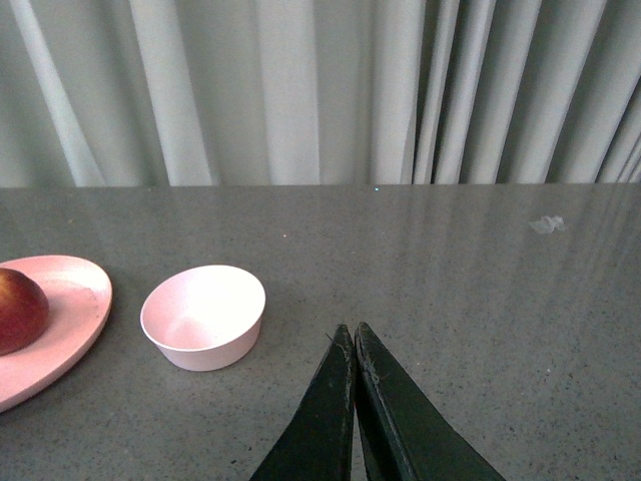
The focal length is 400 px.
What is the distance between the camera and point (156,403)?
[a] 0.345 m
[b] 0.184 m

a

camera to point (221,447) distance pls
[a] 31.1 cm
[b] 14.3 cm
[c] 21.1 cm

a

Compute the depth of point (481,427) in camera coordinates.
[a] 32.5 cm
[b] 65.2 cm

a

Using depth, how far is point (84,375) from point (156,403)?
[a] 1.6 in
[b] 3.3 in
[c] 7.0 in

b

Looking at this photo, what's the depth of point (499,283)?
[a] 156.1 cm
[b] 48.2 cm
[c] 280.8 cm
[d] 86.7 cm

b

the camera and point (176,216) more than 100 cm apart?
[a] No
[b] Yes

a

